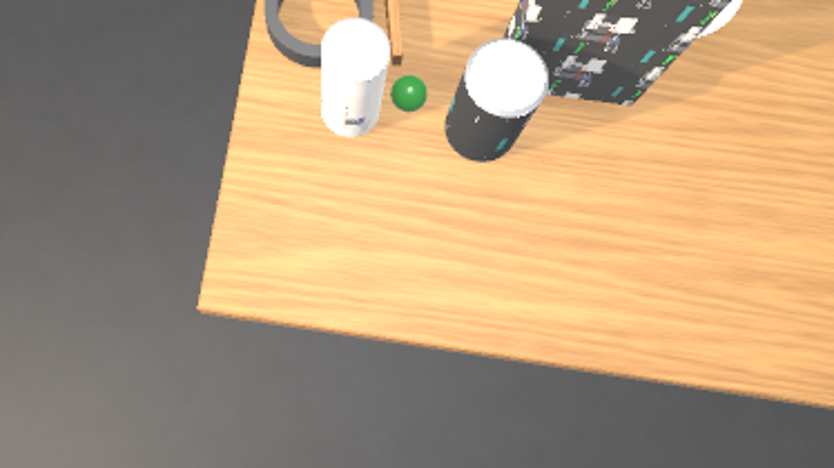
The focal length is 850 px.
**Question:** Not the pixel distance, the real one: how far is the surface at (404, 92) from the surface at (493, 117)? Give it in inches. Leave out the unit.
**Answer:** 5

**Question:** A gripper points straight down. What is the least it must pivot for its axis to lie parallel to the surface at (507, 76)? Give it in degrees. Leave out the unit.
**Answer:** 90

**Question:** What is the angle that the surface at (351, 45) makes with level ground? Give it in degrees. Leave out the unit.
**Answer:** 0

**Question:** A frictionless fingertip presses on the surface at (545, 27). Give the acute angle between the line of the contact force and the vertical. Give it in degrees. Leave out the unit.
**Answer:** 90

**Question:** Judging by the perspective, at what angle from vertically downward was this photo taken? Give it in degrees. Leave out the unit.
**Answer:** 14

